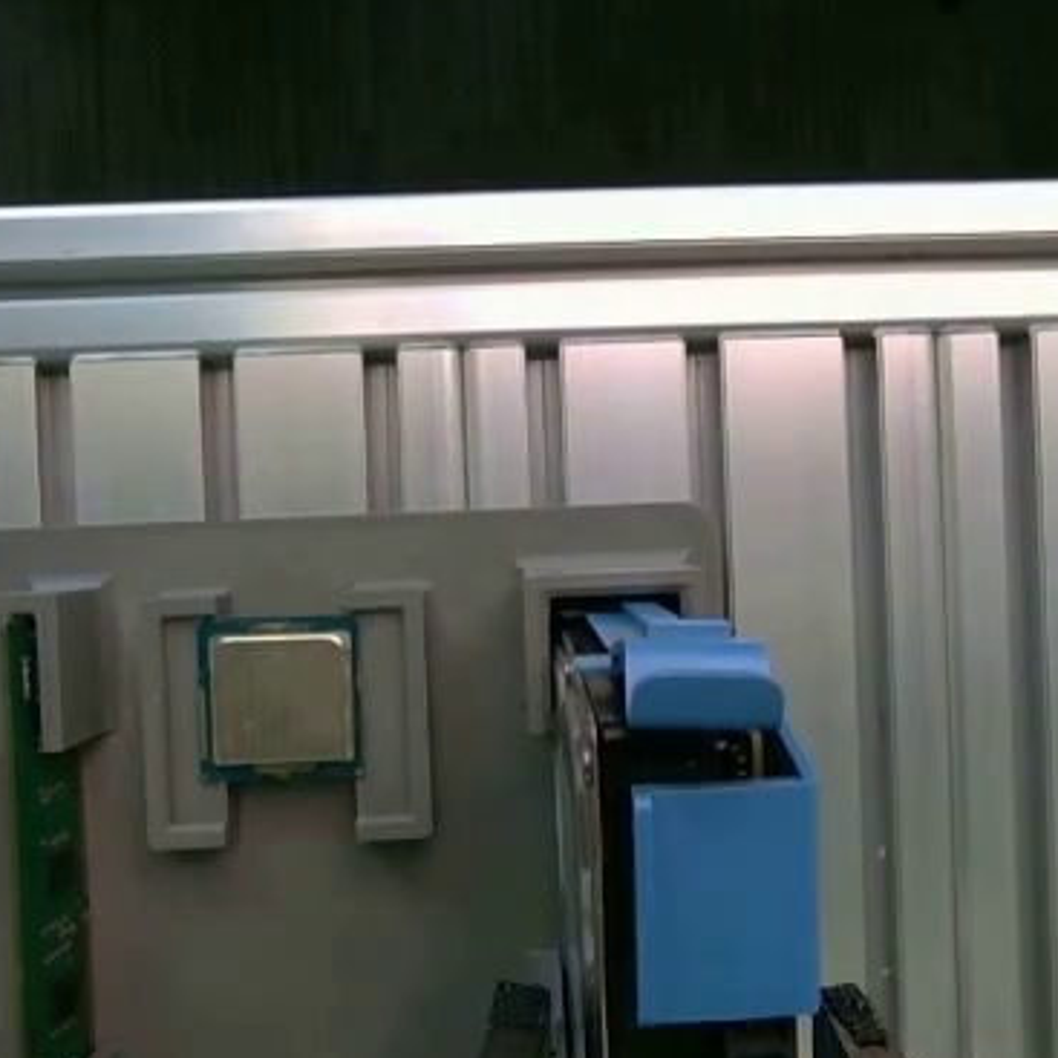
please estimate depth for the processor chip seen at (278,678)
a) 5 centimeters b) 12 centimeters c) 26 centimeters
c) 26 centimeters
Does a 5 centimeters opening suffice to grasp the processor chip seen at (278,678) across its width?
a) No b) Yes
b) Yes
